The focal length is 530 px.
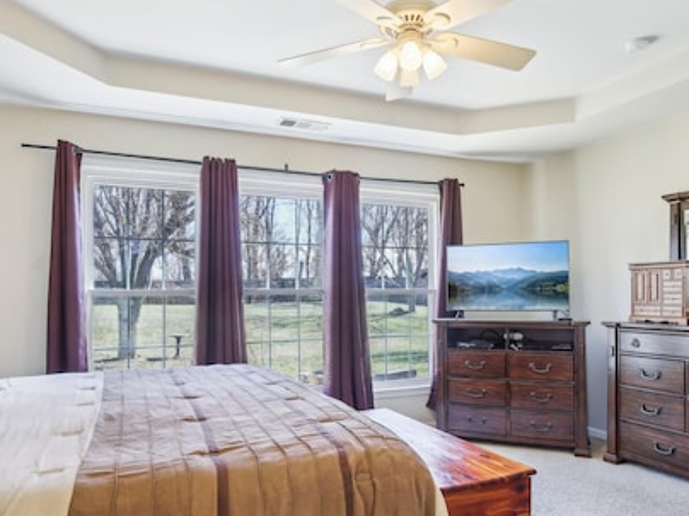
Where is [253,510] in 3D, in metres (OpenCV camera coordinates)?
(-0.22, 0.61, 1.24)

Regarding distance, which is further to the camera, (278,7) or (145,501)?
(278,7)

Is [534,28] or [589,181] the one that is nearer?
[534,28]

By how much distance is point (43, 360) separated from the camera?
3.44 meters

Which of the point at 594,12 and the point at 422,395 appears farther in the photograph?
the point at 422,395

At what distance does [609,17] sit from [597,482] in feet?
8.74

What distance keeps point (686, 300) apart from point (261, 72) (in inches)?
121

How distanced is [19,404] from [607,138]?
4408mm

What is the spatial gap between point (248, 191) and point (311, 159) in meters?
0.58

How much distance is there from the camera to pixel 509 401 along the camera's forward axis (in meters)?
3.96

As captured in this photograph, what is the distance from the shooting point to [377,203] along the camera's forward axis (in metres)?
4.62

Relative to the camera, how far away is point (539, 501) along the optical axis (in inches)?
113

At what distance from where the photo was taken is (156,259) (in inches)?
152

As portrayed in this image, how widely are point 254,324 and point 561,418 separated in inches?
95.3

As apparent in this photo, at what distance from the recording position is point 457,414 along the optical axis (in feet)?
13.5

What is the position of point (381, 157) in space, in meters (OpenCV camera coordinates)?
(0.31, -0.85, 4.56)

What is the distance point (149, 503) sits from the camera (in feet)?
3.84

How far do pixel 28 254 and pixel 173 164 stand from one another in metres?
1.13

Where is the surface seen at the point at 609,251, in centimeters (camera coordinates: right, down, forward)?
(219, -5, 436)

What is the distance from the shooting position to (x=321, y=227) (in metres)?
4.38

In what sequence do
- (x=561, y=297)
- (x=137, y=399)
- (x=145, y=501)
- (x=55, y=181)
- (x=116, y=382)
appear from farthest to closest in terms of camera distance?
(x=561, y=297) > (x=55, y=181) > (x=116, y=382) > (x=137, y=399) > (x=145, y=501)

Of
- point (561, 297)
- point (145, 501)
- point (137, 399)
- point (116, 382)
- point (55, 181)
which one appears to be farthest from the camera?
point (561, 297)

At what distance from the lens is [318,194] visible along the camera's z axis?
14.3 feet
